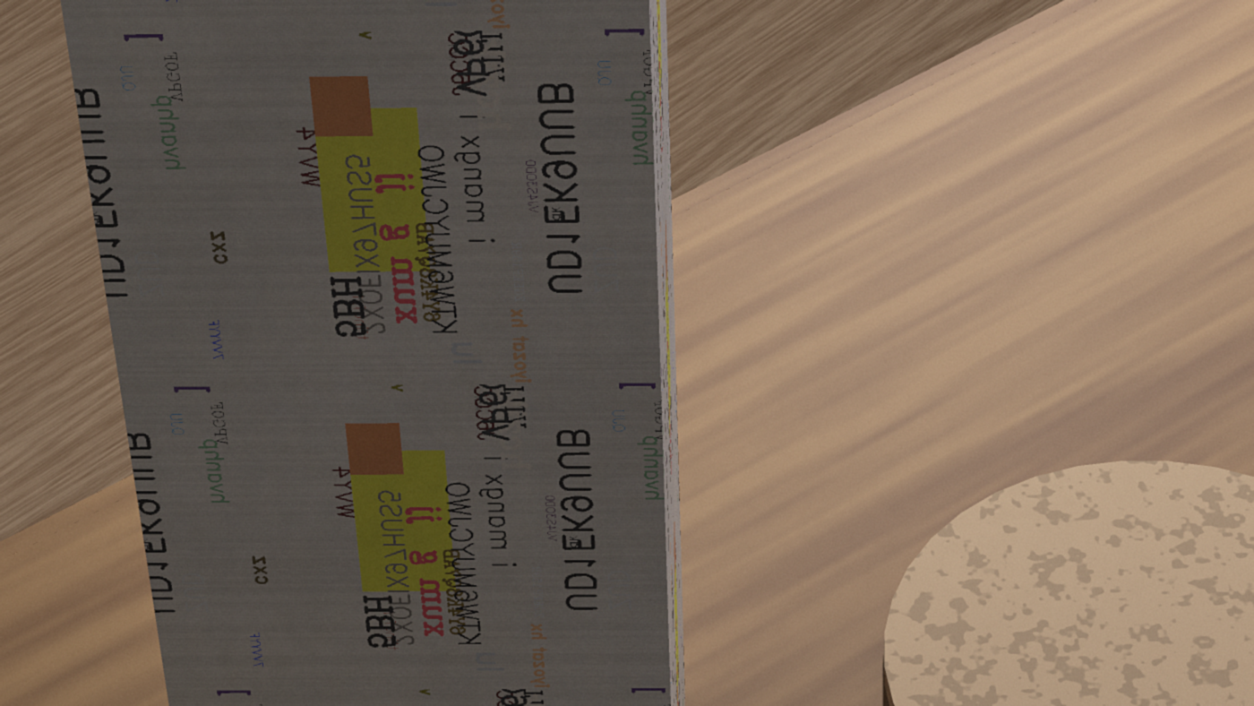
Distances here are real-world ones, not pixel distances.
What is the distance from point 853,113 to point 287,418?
267 millimetres

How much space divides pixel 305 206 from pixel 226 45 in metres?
0.026

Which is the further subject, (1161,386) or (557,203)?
(1161,386)

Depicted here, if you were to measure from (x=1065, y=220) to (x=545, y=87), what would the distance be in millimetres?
275

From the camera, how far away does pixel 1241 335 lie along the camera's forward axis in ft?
2.356

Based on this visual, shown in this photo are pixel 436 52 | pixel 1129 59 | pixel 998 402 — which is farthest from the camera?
pixel 1129 59

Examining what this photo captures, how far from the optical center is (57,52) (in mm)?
2788

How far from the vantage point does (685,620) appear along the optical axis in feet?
2.200

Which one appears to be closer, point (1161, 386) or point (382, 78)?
point (382, 78)

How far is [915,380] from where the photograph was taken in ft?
2.336

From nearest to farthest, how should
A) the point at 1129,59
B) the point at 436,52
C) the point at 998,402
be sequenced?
the point at 436,52, the point at 998,402, the point at 1129,59

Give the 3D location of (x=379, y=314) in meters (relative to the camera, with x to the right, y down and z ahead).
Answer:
(-0.031, -0.005, 0.508)

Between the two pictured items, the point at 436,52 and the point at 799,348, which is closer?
the point at 436,52

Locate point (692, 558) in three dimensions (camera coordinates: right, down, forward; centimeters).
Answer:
(1.1, 3.5, 68.1)

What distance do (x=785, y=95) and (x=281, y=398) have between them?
7.299 ft

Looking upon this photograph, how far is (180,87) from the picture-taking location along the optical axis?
0.484 metres

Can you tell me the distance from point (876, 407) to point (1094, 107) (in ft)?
0.304

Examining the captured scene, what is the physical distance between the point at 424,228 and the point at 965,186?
0.876 ft

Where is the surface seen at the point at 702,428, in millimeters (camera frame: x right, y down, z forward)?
(13, 13, 705)

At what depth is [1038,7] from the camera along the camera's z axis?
2794 mm

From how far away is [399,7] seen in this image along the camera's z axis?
1.560 ft

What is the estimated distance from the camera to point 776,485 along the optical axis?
0.694m

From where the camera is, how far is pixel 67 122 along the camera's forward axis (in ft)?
8.961
